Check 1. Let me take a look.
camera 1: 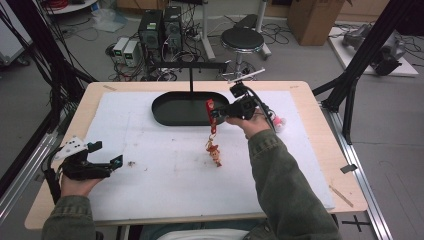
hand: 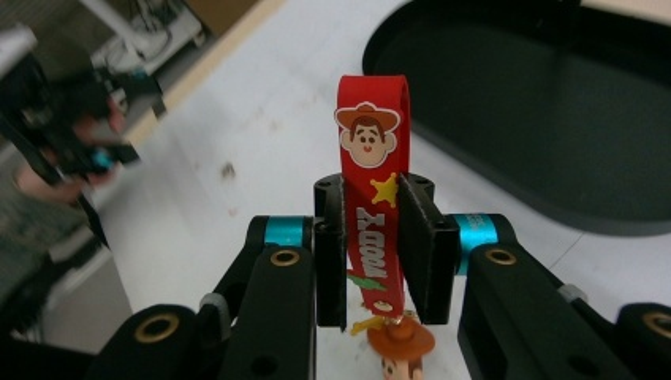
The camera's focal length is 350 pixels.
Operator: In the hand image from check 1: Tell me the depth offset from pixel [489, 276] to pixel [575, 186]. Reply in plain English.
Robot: Pixel [575, 186] sits 0.176 meters further back.
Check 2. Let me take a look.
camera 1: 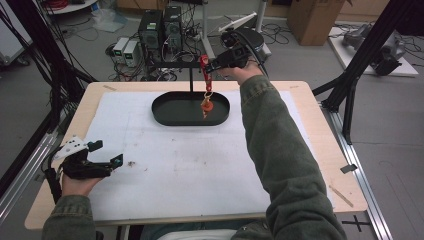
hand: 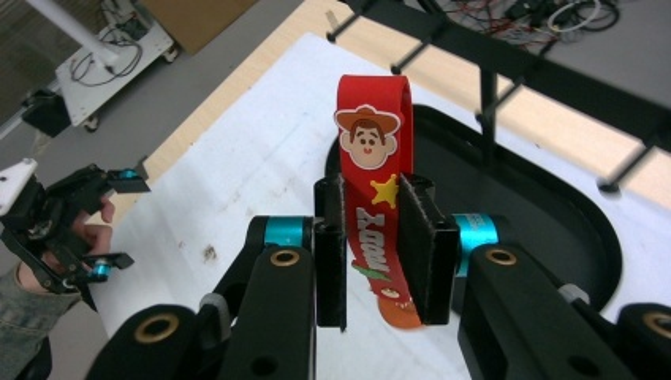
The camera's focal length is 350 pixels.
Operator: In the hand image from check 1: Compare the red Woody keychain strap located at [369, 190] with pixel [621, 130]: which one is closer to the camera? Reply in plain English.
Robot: The closer one is the red Woody keychain strap located at [369, 190].
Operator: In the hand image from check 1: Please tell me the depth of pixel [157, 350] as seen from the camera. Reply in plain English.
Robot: 0.049 meters from the camera.
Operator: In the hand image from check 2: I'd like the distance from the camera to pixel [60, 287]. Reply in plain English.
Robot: Approximately 0.335 meters.
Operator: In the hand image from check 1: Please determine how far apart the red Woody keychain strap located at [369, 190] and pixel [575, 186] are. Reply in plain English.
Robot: roughly 0.199 meters
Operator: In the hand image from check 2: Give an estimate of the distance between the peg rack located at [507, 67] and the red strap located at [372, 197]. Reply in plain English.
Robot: My estimate is 0.134 meters.
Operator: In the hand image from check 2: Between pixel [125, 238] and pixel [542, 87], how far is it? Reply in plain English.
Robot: I get 0.547 meters.
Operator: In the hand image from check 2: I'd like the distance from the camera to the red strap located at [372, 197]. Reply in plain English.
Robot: About 0.119 meters from the camera.
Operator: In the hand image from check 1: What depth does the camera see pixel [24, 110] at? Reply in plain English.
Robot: About 0.306 meters.
